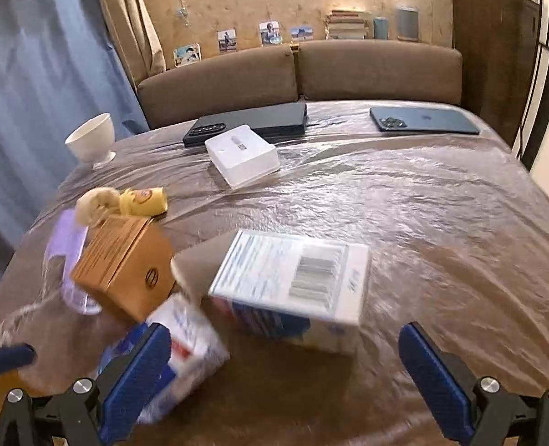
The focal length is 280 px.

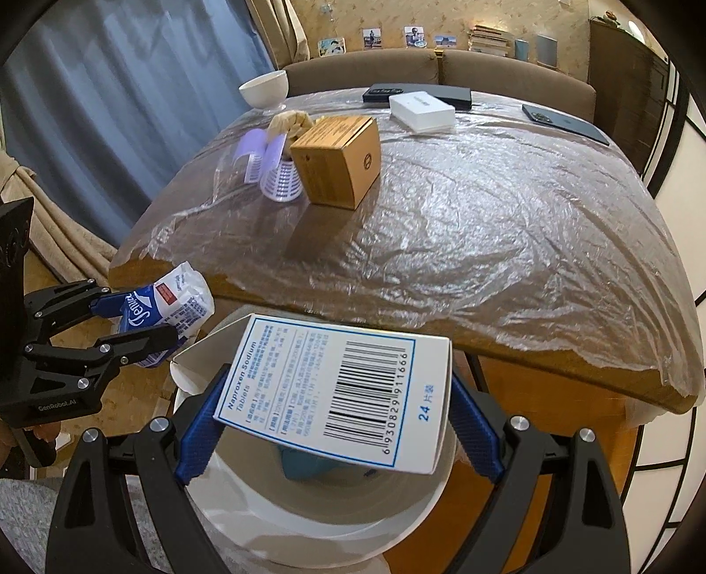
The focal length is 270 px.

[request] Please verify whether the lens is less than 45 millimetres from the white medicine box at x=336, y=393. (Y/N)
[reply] N
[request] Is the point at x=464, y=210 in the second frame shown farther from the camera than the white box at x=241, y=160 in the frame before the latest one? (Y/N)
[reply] N
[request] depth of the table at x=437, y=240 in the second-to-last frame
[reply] approx. 196 millimetres
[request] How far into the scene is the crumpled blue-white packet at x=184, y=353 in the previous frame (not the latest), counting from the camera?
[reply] approx. 134 millimetres
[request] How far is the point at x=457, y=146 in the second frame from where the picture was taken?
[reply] approx. 261 millimetres
